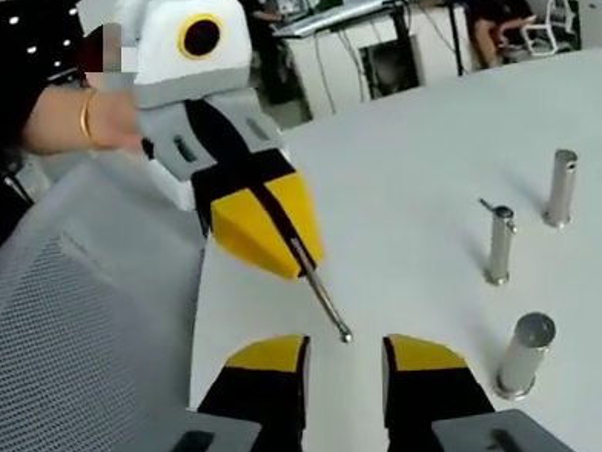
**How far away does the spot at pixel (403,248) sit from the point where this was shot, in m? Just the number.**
0.264

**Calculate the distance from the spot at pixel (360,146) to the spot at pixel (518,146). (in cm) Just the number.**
21.0

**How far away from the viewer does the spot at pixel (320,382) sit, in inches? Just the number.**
7.7

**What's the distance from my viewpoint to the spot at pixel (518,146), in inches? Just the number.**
12.2

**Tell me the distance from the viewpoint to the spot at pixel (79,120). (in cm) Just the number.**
24.2

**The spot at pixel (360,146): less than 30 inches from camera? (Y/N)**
Y.

